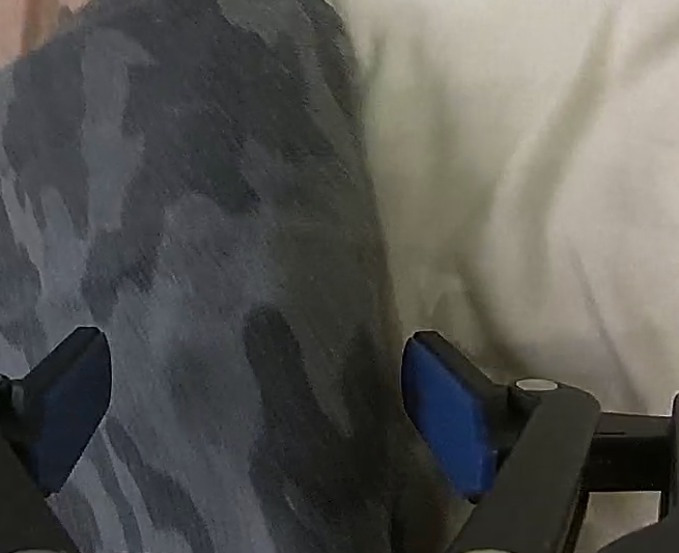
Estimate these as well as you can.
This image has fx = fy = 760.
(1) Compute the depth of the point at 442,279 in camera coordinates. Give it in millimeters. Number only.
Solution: 170
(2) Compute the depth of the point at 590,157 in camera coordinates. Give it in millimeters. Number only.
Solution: 145
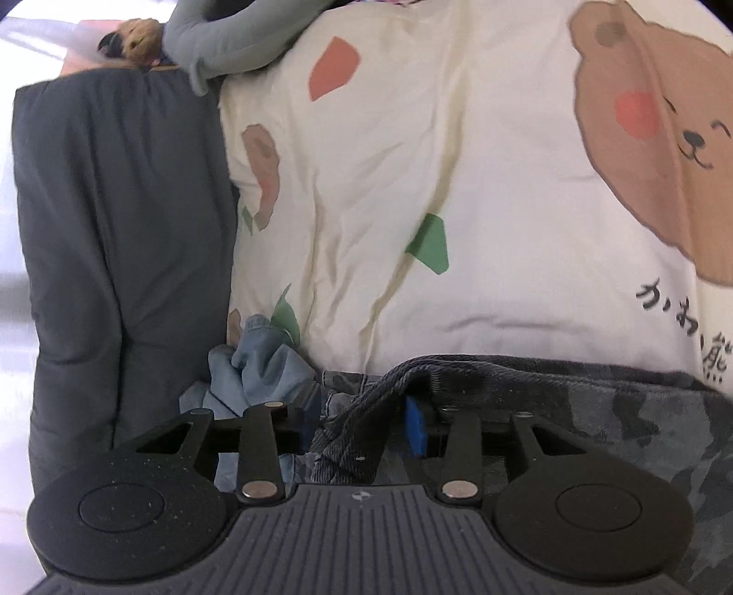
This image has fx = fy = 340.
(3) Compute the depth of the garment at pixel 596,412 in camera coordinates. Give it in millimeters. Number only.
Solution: 129
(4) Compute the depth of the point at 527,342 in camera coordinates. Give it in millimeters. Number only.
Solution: 187
